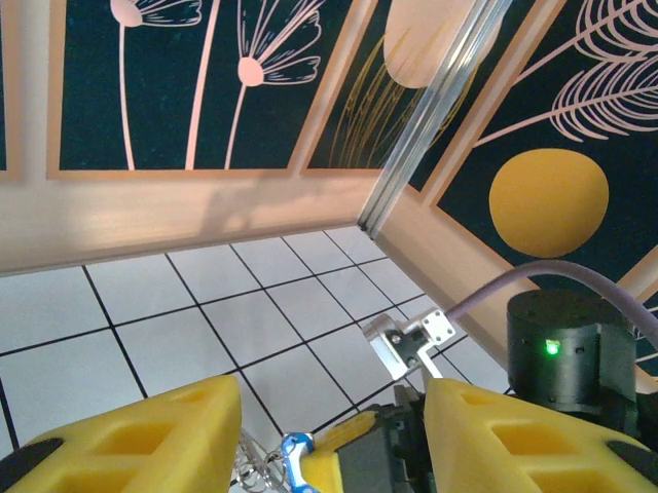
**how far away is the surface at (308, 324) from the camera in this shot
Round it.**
55 cm.

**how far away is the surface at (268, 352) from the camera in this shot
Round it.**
48 cm.

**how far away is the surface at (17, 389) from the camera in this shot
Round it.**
35 cm.

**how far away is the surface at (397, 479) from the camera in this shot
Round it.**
27 cm.

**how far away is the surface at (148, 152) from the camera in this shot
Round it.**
46 cm.

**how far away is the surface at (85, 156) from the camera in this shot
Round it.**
42 cm.

